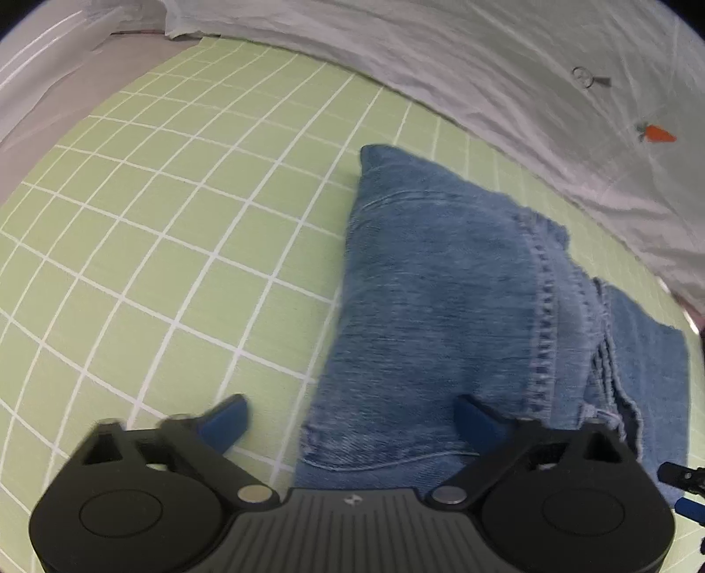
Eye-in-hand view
Prompt: Depth to the spot at 447,113, please.
Response: 31.9cm.

Prompt: Could you estimate how far the spot at 473,87 is from the camera?
Response: 30.1cm.

Prompt: Range to the spot at 537,310?
Response: 13.3cm.

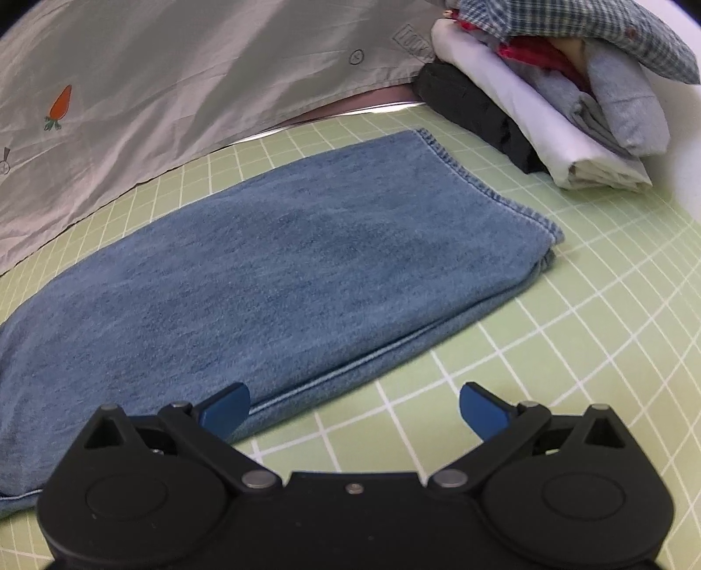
Prompt: Depth to the spot at 486,378, please.
Response: 17.7cm.

Prompt: Could you estimate how far the spot at 455,256 is from the camera?
Response: 22.4cm.

Prompt: Range to the spot at 282,53?
Response: 32.8cm.

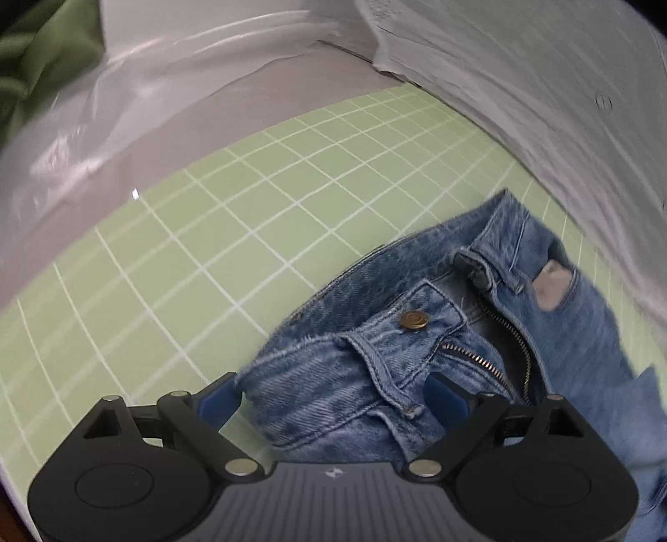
Prompt: Depth to the spot at 139,290, please.
Response: 18.8cm.

Prompt: Could you estimate how far the spot at 82,372 is from the camera?
Response: 15.2cm.

Prompt: Range to the spot at 209,241?
Response: 21.5cm.

